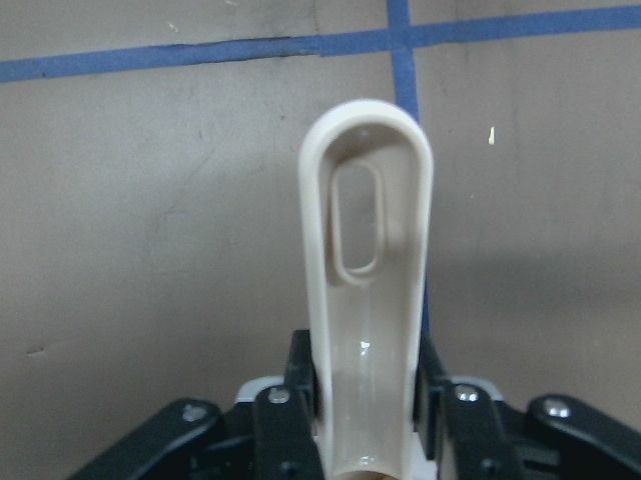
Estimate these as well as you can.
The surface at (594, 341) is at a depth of 22.4 centimeters.
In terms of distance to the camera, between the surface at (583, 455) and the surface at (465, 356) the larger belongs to the surface at (465, 356).
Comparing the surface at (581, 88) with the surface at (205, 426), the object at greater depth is the surface at (581, 88).
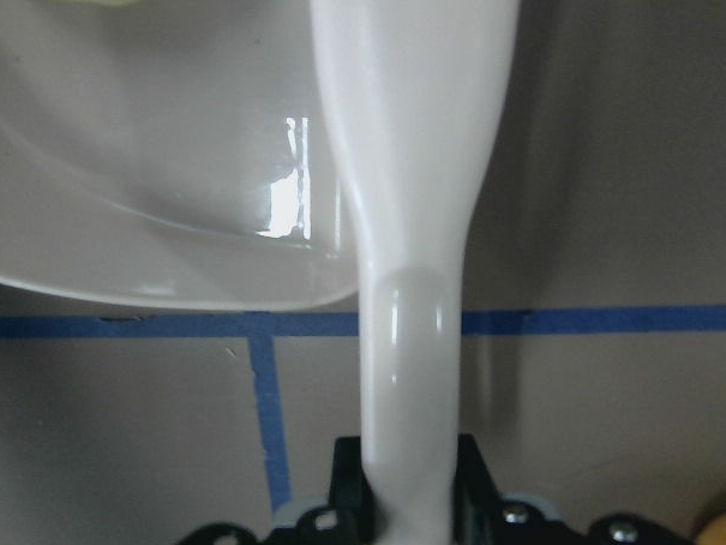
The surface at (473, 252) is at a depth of 19.3 centimeters.
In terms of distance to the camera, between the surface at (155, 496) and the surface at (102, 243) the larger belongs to the surface at (155, 496).
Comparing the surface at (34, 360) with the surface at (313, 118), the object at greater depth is the surface at (34, 360).
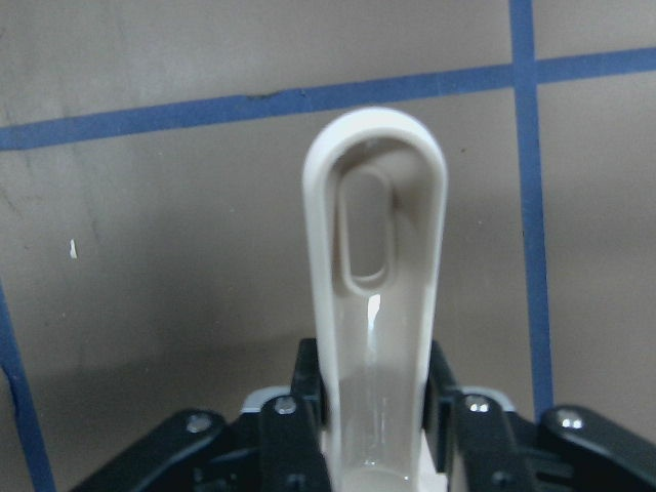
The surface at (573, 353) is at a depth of 22.3 centimeters.
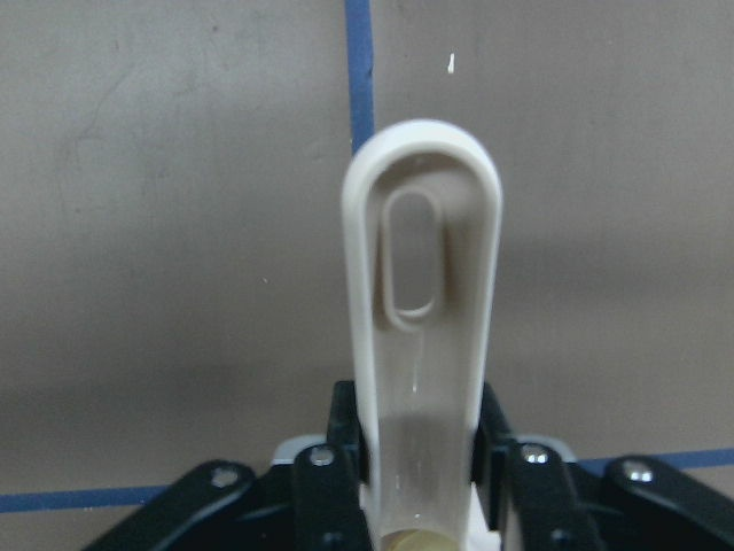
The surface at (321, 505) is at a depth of 8.6 centimeters.
